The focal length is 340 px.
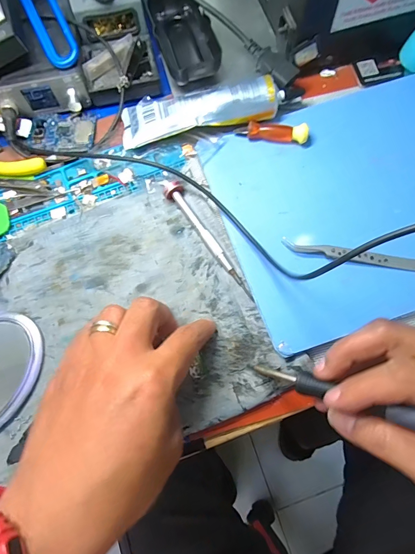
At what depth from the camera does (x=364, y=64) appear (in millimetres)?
343

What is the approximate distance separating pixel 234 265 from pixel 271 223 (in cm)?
5.0

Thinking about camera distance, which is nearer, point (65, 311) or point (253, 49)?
point (65, 311)

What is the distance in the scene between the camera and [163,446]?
0.626ft

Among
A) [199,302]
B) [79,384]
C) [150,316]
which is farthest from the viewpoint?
[199,302]

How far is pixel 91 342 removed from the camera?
0.715 feet

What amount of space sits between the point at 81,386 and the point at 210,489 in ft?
1.303

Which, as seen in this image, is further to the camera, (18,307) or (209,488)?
(209,488)

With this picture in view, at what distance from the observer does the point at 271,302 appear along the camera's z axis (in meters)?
0.270

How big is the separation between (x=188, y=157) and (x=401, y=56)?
0.240m

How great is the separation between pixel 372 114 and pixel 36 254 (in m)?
0.346

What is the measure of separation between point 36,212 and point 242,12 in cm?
30.9

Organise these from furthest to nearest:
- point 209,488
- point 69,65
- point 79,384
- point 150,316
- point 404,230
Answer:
point 209,488, point 69,65, point 150,316, point 79,384, point 404,230

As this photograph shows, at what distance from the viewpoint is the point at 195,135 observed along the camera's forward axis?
1.025 ft

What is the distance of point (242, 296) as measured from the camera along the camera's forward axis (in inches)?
10.89

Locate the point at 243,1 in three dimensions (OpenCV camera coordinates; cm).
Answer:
(4.0, -30.5, 37.7)

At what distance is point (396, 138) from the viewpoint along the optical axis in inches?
13.48

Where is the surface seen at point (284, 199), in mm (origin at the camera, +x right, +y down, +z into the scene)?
(69, -70, 306)

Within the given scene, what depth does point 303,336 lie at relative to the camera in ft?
0.854

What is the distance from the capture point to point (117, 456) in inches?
6.73

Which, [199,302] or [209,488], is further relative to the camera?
[209,488]

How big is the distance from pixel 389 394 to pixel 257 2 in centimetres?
40.7

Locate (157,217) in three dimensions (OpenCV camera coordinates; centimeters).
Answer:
(-4.5, -5.3, 30.4)
